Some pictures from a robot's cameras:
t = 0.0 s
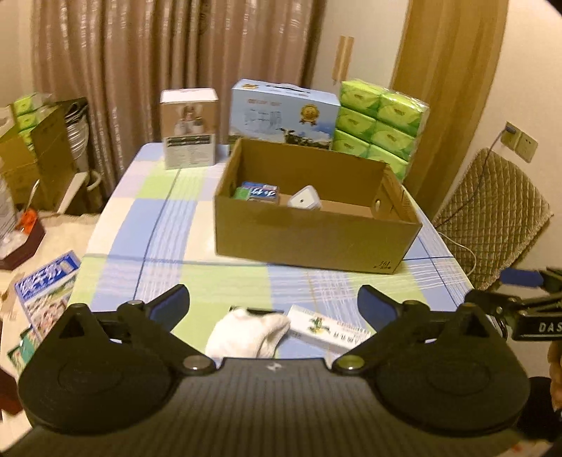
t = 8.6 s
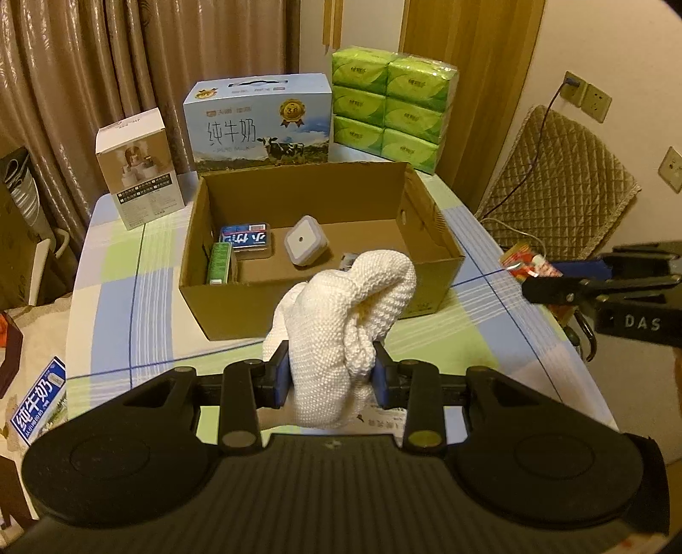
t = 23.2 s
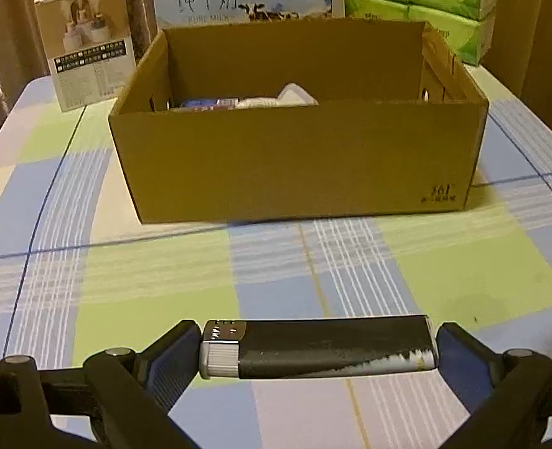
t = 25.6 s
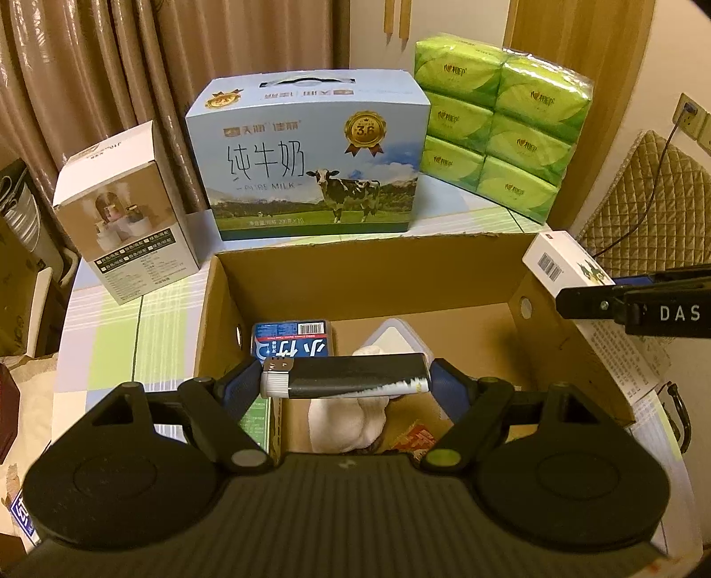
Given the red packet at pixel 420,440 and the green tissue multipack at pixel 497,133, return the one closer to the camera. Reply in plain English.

Depth-wise, of the red packet at pixel 420,440 and the green tissue multipack at pixel 497,133, the nearer is the red packet.

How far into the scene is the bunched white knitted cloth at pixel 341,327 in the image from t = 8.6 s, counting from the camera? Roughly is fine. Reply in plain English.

Seen from the camera, the bunched white knitted cloth at pixel 341,327 in the image from t = 8.6 s lies at a depth of 12 cm.

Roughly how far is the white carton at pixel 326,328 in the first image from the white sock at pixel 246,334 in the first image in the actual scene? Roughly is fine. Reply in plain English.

Measured in 3D, the distance from the white carton at pixel 326,328 in the first image to the white sock at pixel 246,334 in the first image is 12 cm.

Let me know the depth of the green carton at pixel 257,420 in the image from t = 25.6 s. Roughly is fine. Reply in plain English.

The depth of the green carton at pixel 257,420 in the image from t = 25.6 s is 25 cm.

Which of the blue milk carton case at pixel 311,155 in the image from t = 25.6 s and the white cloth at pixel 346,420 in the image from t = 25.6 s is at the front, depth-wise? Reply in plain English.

Checking the blue milk carton case at pixel 311,155 in the image from t = 25.6 s against the white cloth at pixel 346,420 in the image from t = 25.6 s, the one with less depth is the white cloth.

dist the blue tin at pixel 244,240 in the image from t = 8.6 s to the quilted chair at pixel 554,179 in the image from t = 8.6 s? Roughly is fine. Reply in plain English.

Straight-line distance, the blue tin at pixel 244,240 in the image from t = 8.6 s to the quilted chair at pixel 554,179 in the image from t = 8.6 s: 85 cm.

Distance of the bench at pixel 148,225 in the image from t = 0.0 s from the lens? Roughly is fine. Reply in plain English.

The z-distance from the camera to the bench at pixel 148,225 in the image from t = 0.0 s is 47 cm.

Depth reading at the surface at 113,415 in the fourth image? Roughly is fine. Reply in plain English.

Looking through the camera, the surface at 113,415 in the fourth image is about 7 cm away.

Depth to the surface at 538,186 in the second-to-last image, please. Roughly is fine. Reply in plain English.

Seen from the camera, the surface at 538,186 in the second-to-last image lies at a depth of 47 cm.

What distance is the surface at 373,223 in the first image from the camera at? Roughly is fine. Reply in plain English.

From where the picture was taken, the surface at 373,223 in the first image is about 38 cm away.

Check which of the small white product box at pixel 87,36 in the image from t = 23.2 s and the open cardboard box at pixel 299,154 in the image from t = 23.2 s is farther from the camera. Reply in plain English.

Of the small white product box at pixel 87,36 in the image from t = 23.2 s and the open cardboard box at pixel 299,154 in the image from t = 23.2 s, the more distant from the viewpoint is the small white product box.

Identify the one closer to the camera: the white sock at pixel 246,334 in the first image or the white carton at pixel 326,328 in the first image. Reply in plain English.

Between the white sock at pixel 246,334 in the first image and the white carton at pixel 326,328 in the first image, the one that comes first in depth is the white sock.

